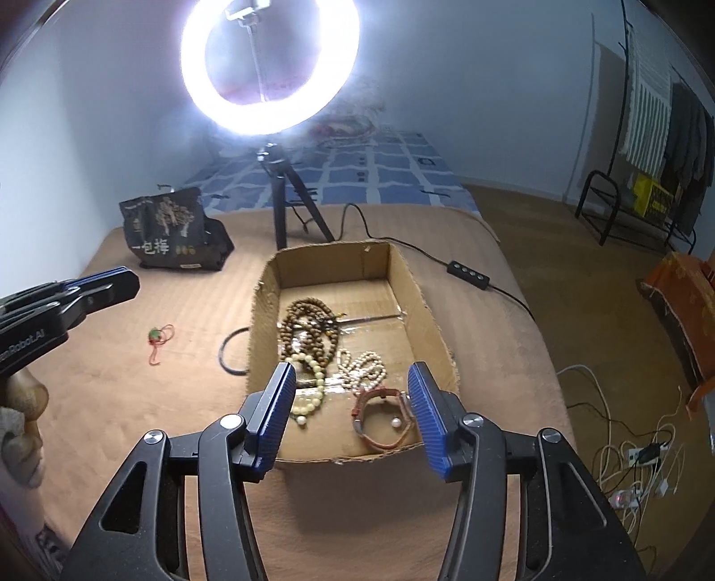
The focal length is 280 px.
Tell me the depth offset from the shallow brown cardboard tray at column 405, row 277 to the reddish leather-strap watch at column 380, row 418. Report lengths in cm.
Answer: -8.2
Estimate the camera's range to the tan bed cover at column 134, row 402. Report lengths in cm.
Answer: 24.9
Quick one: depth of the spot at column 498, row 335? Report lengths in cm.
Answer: 31.8
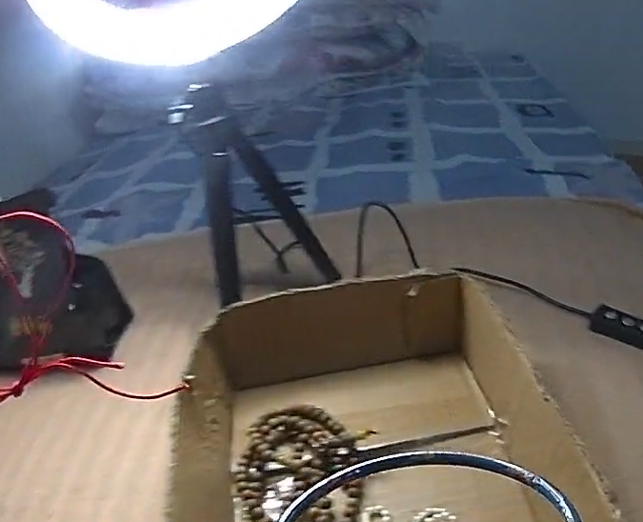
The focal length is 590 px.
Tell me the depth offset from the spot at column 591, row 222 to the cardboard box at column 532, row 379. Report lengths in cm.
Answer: -26.3
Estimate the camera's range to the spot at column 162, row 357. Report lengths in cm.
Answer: 44.1
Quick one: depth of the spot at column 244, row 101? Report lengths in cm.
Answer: 116.3
